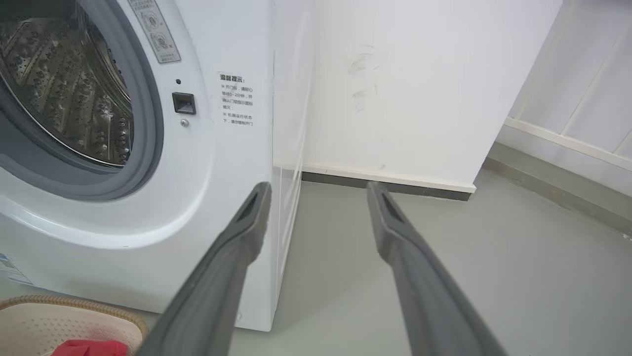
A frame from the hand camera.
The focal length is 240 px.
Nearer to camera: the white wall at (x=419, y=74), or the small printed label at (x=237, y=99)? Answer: the small printed label
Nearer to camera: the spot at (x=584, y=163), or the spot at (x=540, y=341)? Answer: the spot at (x=540, y=341)
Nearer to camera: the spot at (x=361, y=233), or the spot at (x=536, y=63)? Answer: the spot at (x=361, y=233)
